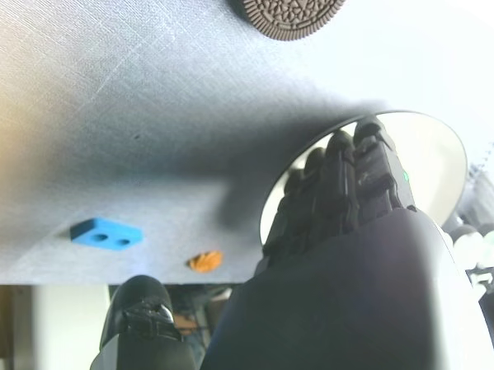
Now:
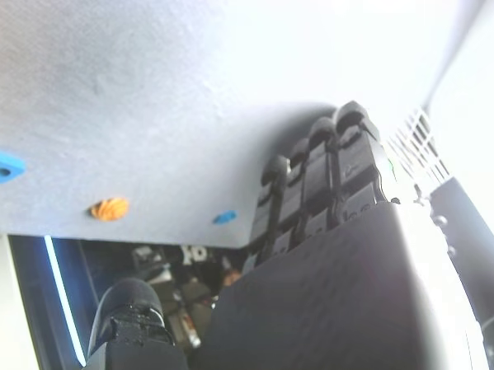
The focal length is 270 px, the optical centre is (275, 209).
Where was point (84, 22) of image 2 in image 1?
[227, 108]
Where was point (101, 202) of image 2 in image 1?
[199, 255]
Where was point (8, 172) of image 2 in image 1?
[128, 241]
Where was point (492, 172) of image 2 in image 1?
out of view
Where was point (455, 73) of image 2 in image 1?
out of view
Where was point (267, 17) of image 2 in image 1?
[411, 79]
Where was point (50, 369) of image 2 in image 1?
out of view
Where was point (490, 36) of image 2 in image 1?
out of view
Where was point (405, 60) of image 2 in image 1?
out of view
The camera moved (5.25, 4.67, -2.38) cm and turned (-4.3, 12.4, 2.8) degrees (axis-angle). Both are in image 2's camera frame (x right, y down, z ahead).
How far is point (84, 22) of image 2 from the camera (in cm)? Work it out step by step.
Match in image 1: (227, 108)
Lens distortion: small
Without the rotation = (227, 108) rotated by (4.3, -12.4, -2.8) degrees = (154, 80)
Shift in x = 154 − 84 = 70 px
Pixels from centre = 154 − 275 = -121 px
Depth = (focal length × move right − pixels from centre × move ahead) / shift = (270 × 5.25 − (-121) × (-2.38)) / 70 = (1417.5 − 287.98) / 70 = 1129.52 / 70 = 16.1 cm
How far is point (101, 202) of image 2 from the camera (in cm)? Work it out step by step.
Match in image 1: (199, 255)
Lens distortion: small
Without the rotation = (199, 255) rotated by (4.3, -12.4, -2.8) degrees = (134, 243)
Shift in y = 243 − 202 = 41 px
Pixels from centre = 243 − 209 = 34 px
Depth = (focal length × move down − pixels from centre × move ahead) / shift = (270 × 4.67 − 34 × (-2.38)) / 41 = (1260.9 − (-80.92)) / 41 = 1341.82 / 41 = 32.7 cm
